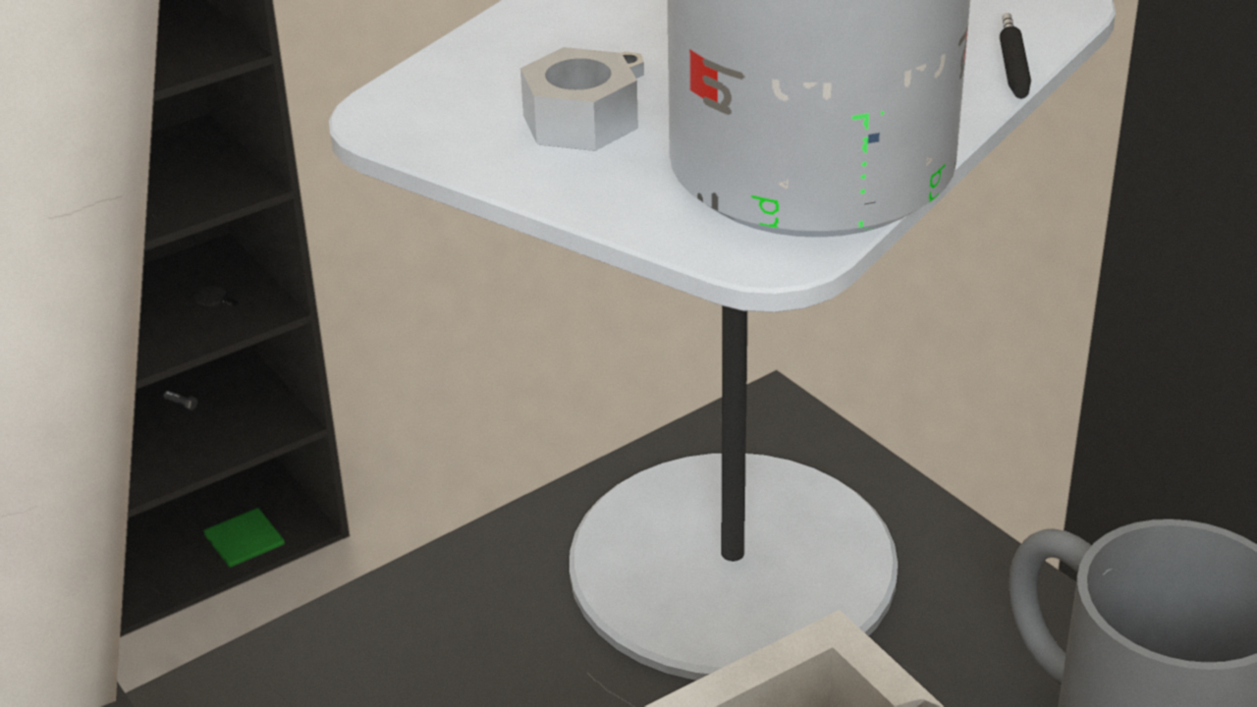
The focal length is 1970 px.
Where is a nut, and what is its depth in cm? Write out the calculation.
Pixel: (579, 98)
Edge pixels: (522, 99), (636, 99)
Size in pixels = 636 - 522 = 114 px
Real size ≈ 3.4 cm
Depth = focal length × real size / size in pixels = 1970 × 3.4 / 114 = 58.8 cm
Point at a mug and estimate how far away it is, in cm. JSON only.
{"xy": [1152, 606], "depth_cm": 67.5}
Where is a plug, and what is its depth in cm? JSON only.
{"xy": [1014, 58], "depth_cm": 62.2}
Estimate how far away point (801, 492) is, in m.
0.80
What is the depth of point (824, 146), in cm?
53.1
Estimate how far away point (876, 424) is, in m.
2.18
